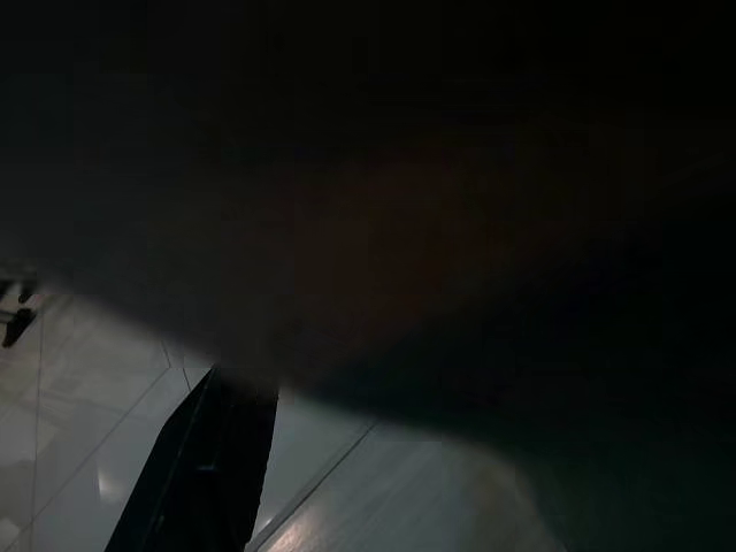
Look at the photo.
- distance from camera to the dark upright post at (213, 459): 7.6 centimetres
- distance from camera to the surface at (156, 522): 6.4 centimetres
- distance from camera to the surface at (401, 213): 6.1 centimetres
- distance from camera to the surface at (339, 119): 5.8 centimetres
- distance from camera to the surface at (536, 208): 6.1 centimetres
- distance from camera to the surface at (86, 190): 6.2 centimetres
